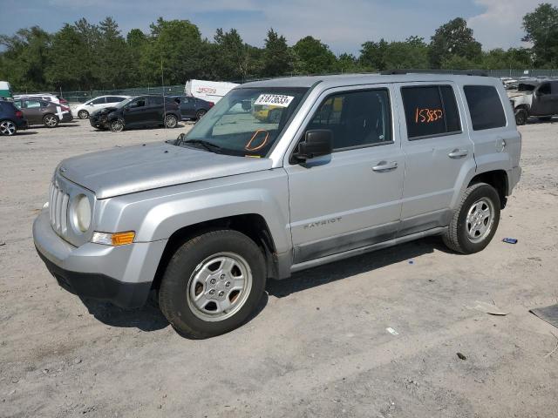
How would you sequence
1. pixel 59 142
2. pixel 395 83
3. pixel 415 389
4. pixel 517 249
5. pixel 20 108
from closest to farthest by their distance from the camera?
pixel 415 389 → pixel 395 83 → pixel 517 249 → pixel 59 142 → pixel 20 108

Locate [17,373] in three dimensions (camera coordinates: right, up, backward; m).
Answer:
(-1.77, -1.11, -3.33)

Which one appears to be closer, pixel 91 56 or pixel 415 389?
pixel 415 389

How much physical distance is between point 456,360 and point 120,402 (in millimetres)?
2259

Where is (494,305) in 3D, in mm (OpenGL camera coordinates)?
(1885, -842, -4293)

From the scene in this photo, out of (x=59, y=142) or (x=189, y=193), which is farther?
(x=59, y=142)

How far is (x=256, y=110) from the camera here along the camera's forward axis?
4.44 m

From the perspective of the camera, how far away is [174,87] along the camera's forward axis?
4938 cm

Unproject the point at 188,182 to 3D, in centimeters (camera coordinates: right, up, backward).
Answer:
(-64, 19, -351)

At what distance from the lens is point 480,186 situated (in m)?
5.28

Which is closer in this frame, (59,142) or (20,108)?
(59,142)

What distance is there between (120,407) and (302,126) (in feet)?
7.84

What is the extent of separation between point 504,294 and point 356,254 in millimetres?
1423

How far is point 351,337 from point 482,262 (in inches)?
89.6

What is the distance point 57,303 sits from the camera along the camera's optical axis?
4.34 metres

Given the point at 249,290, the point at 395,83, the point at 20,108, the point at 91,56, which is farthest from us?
the point at 91,56

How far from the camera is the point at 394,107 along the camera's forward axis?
449 cm

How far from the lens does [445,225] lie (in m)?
5.12

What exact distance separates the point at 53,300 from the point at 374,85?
11.4 feet

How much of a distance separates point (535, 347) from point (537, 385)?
516 millimetres

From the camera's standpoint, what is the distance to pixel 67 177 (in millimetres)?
3820

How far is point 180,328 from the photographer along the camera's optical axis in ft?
11.8

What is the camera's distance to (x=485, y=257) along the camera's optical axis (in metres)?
5.45
